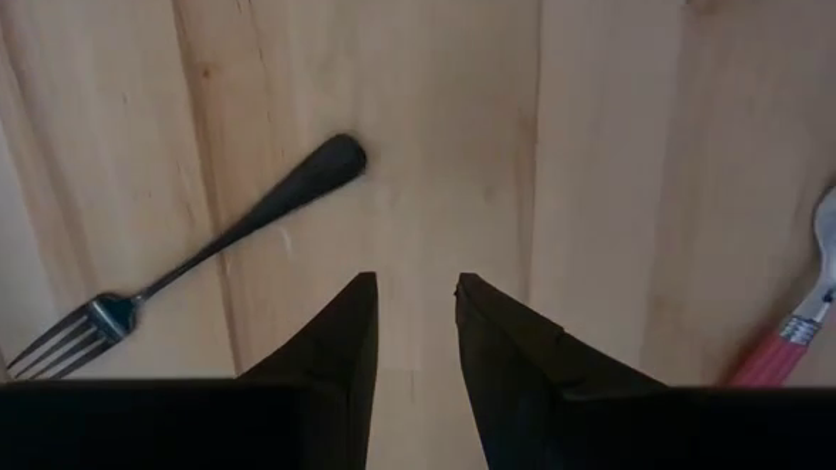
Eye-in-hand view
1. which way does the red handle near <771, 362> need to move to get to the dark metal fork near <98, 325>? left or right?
left
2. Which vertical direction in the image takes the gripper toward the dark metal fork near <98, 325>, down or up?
down
